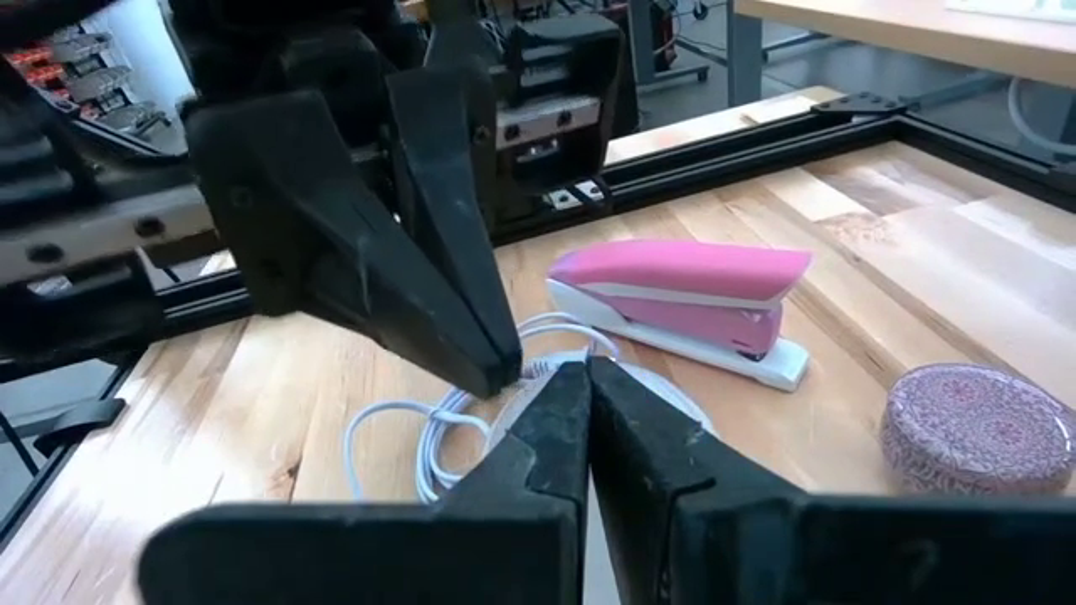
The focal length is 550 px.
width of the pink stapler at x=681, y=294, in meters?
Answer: Maybe 0.063 m.
